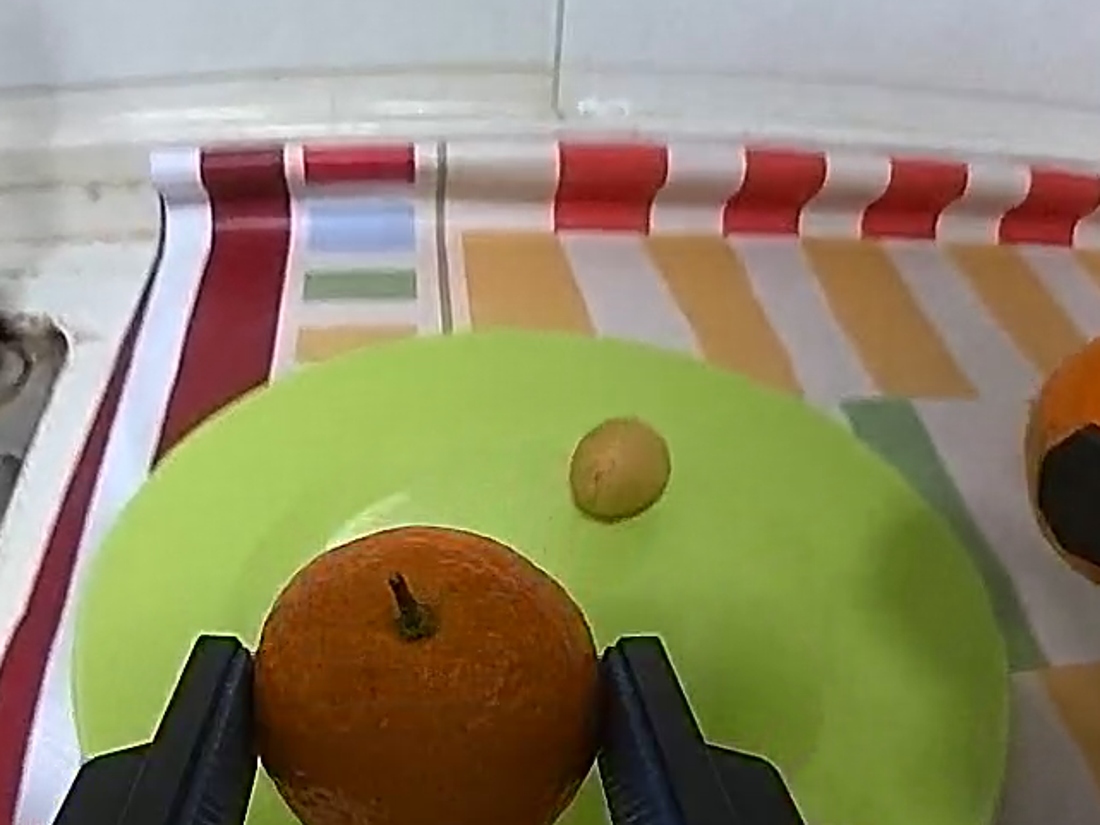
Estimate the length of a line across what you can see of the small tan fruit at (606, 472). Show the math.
Real size ~ 2.8 cm
Edge pixels: (570, 485), (668, 452)
Size in the image = sqrt((668 - 570)**2 + (485 - 452)**2) = 103 px
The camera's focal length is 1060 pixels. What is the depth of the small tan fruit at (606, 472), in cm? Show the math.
Depth = focal length * real size / size in the image = 1060 * 2.8 / 103 = 28.8 cm
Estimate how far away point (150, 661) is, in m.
0.228
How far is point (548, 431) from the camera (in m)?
0.305
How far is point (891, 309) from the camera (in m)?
0.378
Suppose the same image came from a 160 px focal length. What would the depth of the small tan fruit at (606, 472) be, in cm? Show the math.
Depth = focal length * real size / size in the image = 160 * 2.8 / 103 = 4.3 cm
